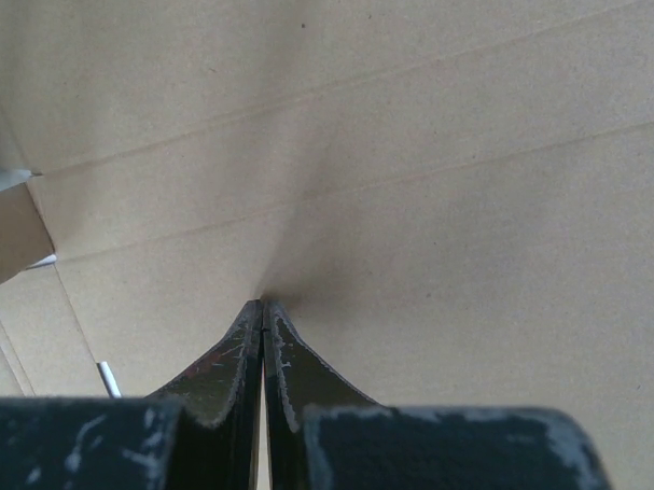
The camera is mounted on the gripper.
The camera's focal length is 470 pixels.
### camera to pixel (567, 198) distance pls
0.136 m or so.

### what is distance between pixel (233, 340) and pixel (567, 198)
Roughly 0.099 m in a straight line.

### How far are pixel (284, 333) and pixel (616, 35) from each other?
0.110 m

